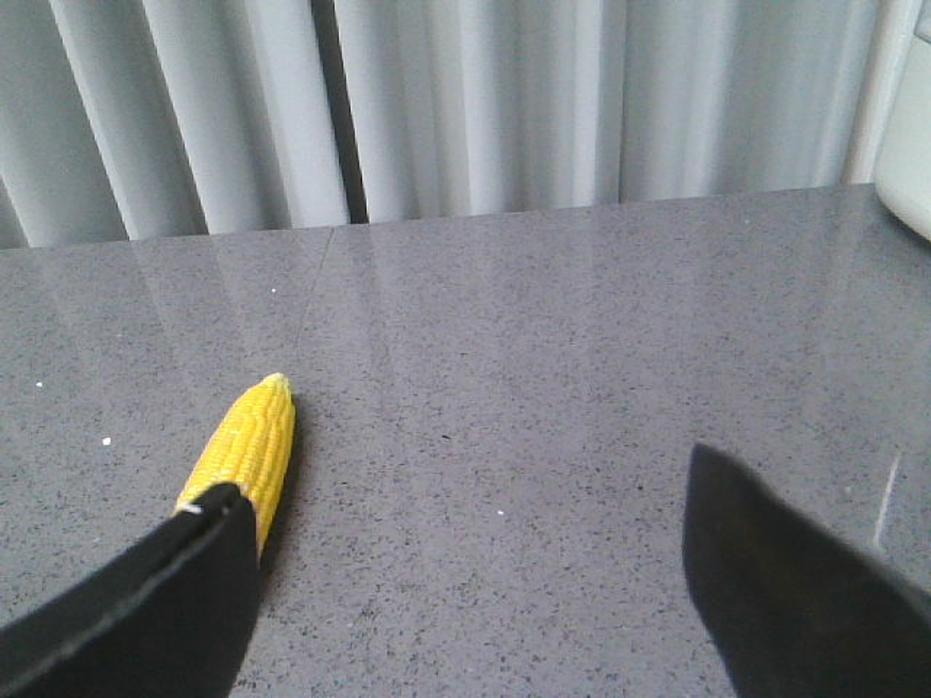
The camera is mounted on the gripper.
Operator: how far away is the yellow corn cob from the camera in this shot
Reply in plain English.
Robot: In camera coordinates, the yellow corn cob has a depth of 40.4 cm.
